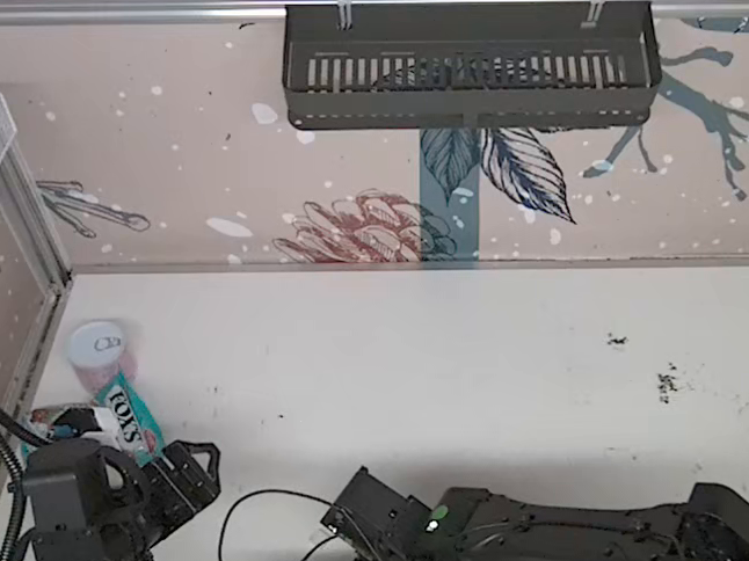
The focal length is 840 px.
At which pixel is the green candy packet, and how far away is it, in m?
(147, 423), 1.036 m
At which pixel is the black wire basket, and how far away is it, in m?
(437, 64), 1.081 m
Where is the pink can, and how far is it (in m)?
(100, 352), 1.075 m
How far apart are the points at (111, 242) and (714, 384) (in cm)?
87.5
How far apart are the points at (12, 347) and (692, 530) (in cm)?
98.8
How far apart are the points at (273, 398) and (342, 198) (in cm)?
30.5
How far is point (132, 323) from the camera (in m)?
1.163
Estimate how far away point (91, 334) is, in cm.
108.4
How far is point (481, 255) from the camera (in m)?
1.263
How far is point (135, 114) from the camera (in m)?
1.085
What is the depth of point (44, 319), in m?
1.247
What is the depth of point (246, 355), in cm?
113.5
